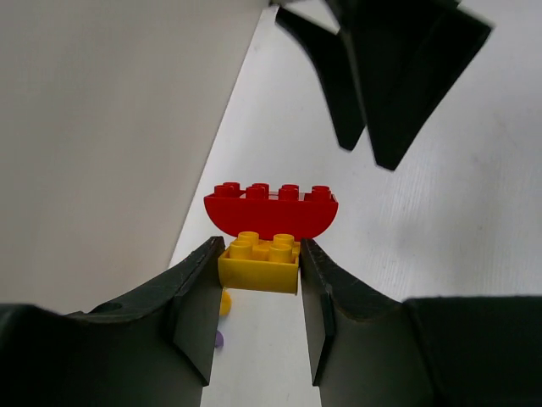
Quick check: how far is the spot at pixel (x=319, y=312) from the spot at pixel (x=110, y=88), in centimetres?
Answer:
Straight line: 48.3 cm.
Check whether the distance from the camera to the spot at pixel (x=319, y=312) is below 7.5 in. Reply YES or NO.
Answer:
YES
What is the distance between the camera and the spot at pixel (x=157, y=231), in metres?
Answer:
Roughly 0.554 m.
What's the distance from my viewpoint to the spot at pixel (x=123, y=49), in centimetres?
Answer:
It's 46.5 cm away.
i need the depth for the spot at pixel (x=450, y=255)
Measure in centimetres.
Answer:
Close to 39.5 cm.
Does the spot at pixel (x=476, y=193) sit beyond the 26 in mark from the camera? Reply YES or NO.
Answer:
NO
